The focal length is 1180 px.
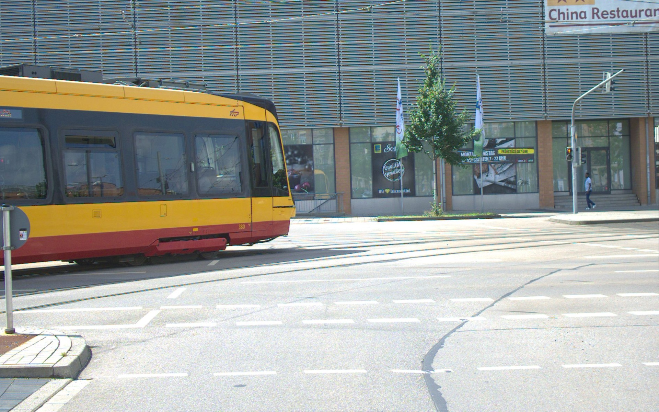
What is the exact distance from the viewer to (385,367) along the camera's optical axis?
9459mm

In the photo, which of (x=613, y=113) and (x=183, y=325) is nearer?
(x=183, y=325)

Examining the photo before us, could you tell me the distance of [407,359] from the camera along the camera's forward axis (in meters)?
9.94

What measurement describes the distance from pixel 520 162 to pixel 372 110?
27.1 ft

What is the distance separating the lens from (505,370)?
9336 mm

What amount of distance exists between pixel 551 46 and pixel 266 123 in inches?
1563

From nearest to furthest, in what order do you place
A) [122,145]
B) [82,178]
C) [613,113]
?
[82,178], [122,145], [613,113]

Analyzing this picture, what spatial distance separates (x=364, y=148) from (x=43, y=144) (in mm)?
40765

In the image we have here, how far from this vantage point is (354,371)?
9.33m

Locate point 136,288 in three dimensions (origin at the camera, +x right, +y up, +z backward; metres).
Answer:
(-2.68, -1.21, -16.55)

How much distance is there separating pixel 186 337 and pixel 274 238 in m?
13.0

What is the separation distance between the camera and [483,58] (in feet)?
202

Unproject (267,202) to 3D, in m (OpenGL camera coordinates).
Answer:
(-1.23, -0.02, -24.12)

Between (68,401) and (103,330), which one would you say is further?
(103,330)

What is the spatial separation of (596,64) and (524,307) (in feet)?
163

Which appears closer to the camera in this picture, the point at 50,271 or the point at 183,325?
the point at 183,325

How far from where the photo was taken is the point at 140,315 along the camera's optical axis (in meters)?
13.2

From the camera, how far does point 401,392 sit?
8.43m

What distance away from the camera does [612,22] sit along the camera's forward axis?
6111cm

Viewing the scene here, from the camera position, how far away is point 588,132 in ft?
210

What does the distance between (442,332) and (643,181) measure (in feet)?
180

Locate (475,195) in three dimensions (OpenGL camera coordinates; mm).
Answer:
(7849, 330, -62229)

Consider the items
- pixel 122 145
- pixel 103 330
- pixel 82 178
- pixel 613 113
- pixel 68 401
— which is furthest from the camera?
pixel 613 113
